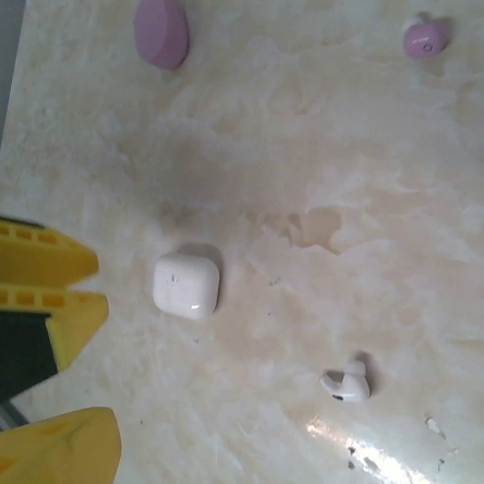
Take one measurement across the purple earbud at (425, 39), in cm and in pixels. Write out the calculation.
Actual size ~ 2.2 cm
Edge pixels: (403, 39), (447, 39)
Size in the image = 447 - 403 = 44 px
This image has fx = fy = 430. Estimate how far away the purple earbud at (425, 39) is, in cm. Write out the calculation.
Distance = focal length * actual size / size in the image = 430 * 2.2 / 44 = 21.5 cm
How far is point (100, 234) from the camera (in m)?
0.403
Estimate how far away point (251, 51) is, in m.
0.304
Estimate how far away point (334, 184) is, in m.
0.258
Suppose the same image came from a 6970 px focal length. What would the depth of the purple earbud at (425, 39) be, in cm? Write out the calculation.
Distance = focal length * actual size / size in the image = 6970 * 2.2 / 44 = 348.5 cm
